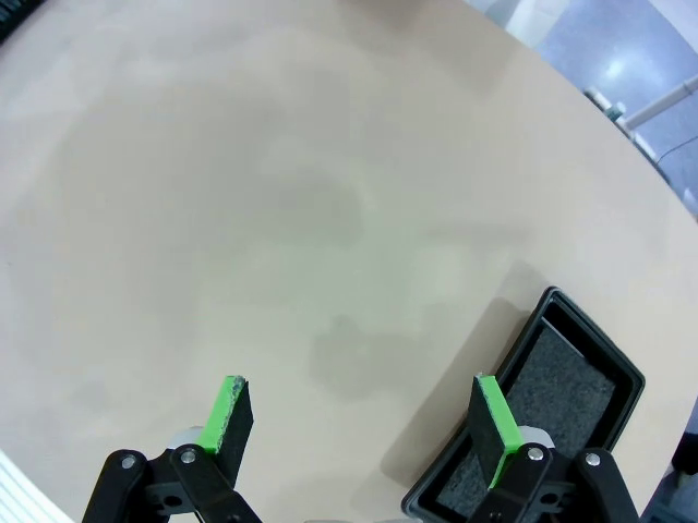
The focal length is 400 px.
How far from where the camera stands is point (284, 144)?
279 mm

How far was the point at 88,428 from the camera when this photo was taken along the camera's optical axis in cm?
23.4

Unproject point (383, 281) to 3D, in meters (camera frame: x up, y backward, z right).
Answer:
(-0.008, -0.277, 0.023)

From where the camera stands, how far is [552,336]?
10.68 inches

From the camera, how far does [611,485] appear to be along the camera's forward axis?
0.229 ft

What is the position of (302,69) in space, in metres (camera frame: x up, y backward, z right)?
(0.164, -0.289, -0.039)

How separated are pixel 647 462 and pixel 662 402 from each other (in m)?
0.065

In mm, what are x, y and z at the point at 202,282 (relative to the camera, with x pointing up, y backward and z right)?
(-8, -260, -103)

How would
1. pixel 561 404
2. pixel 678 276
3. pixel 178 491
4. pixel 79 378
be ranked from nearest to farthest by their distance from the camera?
1. pixel 178 491
2. pixel 79 378
3. pixel 561 404
4. pixel 678 276

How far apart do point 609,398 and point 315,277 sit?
26.7 centimetres

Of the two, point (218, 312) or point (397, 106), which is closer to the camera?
point (218, 312)

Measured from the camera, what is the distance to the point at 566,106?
324 millimetres

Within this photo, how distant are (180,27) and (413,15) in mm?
215

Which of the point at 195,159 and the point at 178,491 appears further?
the point at 195,159

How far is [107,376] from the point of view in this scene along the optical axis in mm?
242

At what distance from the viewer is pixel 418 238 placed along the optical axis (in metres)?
0.284

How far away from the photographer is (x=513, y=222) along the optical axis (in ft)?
0.972

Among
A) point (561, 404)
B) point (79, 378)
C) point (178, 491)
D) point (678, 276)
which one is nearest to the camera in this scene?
point (178, 491)

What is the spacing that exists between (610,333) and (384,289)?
215 millimetres

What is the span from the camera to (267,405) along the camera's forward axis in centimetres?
25.6

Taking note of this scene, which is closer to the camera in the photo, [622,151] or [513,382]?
[513,382]

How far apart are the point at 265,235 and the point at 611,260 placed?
30.2 centimetres

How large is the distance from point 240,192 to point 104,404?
190 millimetres
